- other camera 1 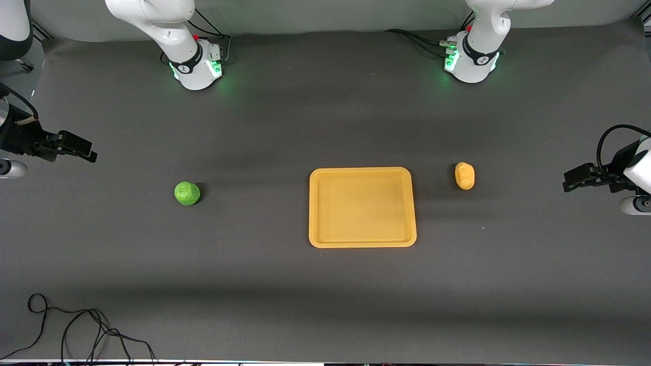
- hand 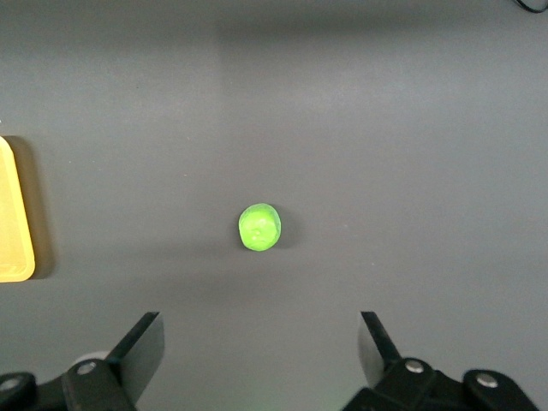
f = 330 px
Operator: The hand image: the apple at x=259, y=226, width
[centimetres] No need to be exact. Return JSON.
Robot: {"value_cm": 7}
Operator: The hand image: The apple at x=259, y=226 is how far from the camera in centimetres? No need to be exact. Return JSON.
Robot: {"value_cm": 52}
